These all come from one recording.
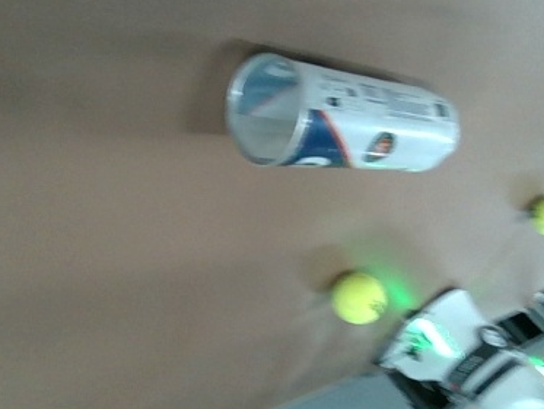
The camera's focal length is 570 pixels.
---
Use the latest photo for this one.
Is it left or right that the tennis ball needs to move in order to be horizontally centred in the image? Left.
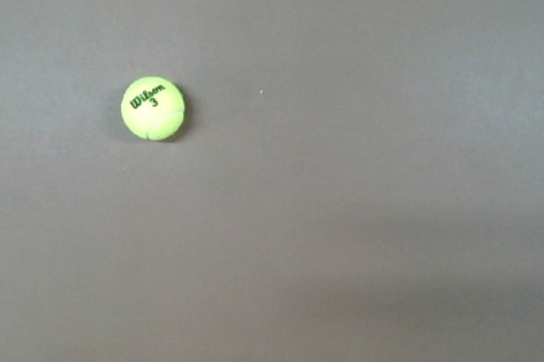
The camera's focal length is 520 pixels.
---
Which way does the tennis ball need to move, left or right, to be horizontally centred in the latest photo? Right.
